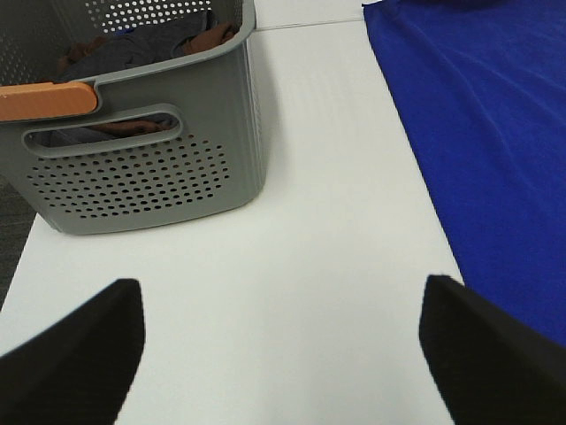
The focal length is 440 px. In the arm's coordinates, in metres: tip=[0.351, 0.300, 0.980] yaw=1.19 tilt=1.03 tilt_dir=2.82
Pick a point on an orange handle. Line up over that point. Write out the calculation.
Orange handle: at (44, 100)
Spot straight below the gripper: below the image
Error right in the image ≈ -0.167 m
Error up in the image ≈ 0.186 m
Image right, in the arm's axes = (cos(yaw), sin(yaw)) = (cos(1.19), sin(1.19)) = (0.372, 0.928)
Image up, in the arm's axes = (-sin(yaw), cos(yaw)) = (-0.928, 0.372)
Move = error right * image right + error up * image up = -0.167 * (0.372, 0.928) + 0.186 * (-0.928, 0.372) = (-0.235, -0.086) m
New position = tip + move = (0.351, 0.300) + (-0.235, -0.086) = (0.116, 0.214) m
Distance to move = sqrt((-0.235)^2 + (-0.086)^2) = 0.250 m
Lined up already (within 0.02 m)? 0.250 >= 0.02, so no
